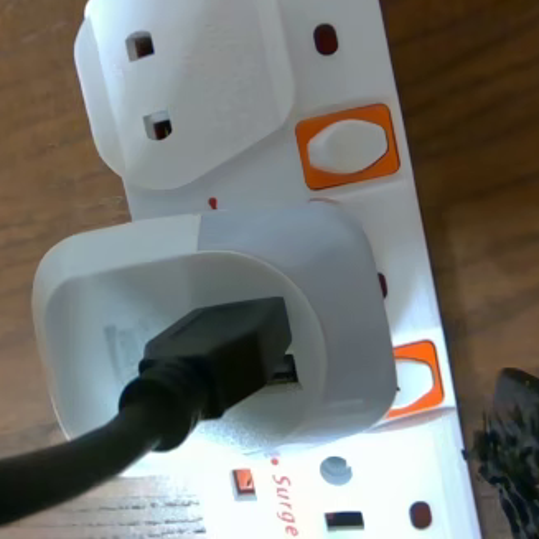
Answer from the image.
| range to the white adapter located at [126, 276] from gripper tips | 3.1 centimeters |
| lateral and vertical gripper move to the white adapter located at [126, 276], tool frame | left 1.3 centimeters, up 2.6 centimeters |
